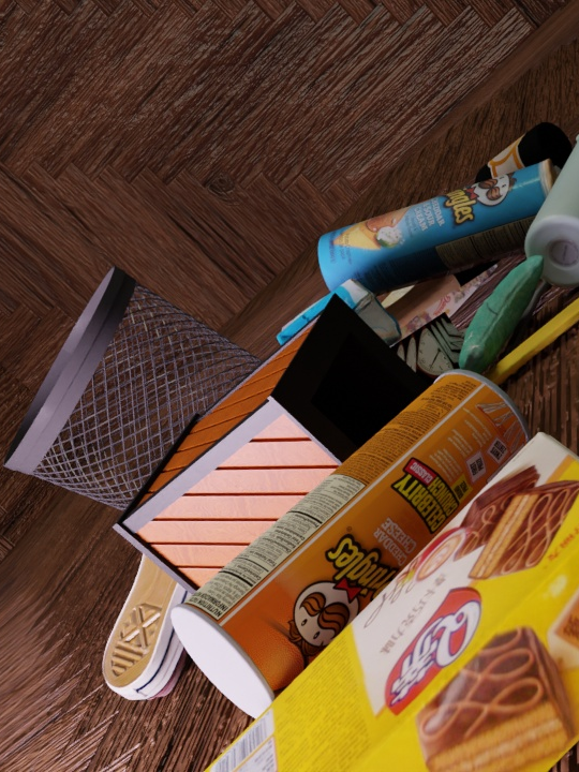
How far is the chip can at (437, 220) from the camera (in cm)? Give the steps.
Edges: (318, 265), (551, 188)
True size across the view ~ 22.7 cm
Apparent size = sqrt((551 - 318)**2 + (265 - 188)**2) = 245 px
Focal length ~ 980 px
Depth = focal length * true size / apparent size = 980 * 22.7 / 245 = 90.8 cm
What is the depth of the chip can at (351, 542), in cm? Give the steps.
Edges: (493, 384), (204, 674)
True size across the view ~ 22.7 cm
Apparent size = sqrt((493 - 204)**2 + (674 - 384)**2) = 409 px
Depth = focal length * true size / apparent size = 980 * 22.7 / 409 = 54.4 cm
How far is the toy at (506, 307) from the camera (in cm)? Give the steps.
Edges: (537, 255), (465, 370)
True size across the view ~ 10.4 cm
Apparent size = sqrt((537 - 465)**2 + (370 - 255)**2) = 136 px
Depth = focal length * true size / apparent size = 980 * 10.4 / 136 = 74.9 cm
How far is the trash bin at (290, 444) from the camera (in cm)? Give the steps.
Edges: (141, 551), (382, 340)
True size across the view ~ 22.7 cm
Apparent size = sqrt((382 - 141)**2 + (551 - 340)**2) = 320 px
Depth = focal length * true size / apparent size = 980 * 22.7 / 320 = 69.5 cm
